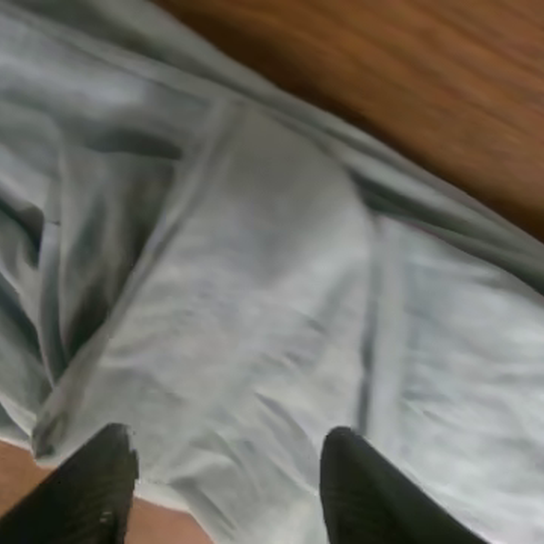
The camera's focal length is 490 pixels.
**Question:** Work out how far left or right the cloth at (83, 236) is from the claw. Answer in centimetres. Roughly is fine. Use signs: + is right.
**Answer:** -4

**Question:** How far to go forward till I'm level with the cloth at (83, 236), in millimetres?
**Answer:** 71

